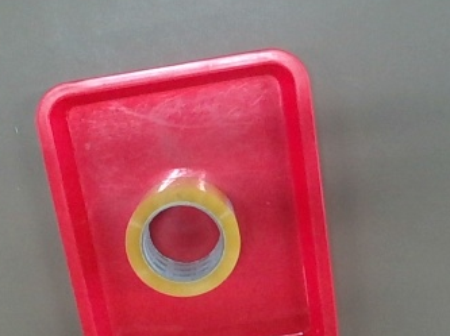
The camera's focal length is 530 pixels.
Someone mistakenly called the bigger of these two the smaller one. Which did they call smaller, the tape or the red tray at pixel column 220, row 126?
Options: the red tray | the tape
the red tray
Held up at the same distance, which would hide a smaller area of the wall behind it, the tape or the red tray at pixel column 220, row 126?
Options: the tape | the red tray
the tape
